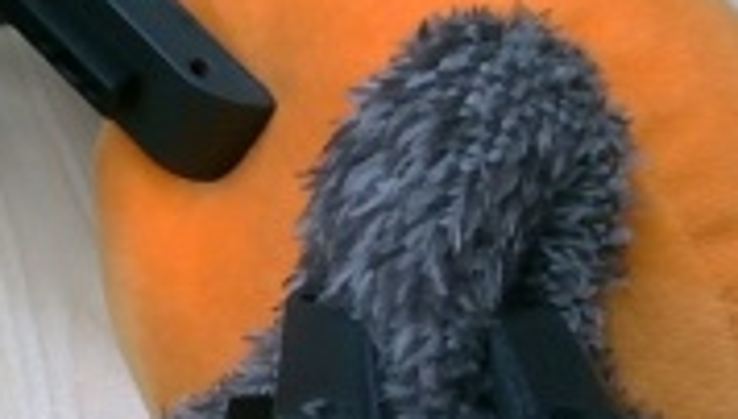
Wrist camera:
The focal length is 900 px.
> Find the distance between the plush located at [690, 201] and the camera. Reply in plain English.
It's roughly 10.3 cm from the lens.
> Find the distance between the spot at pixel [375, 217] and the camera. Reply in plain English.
It's roughly 9.3 cm from the lens.
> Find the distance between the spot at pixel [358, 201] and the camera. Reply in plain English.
It's roughly 9.5 cm from the lens.
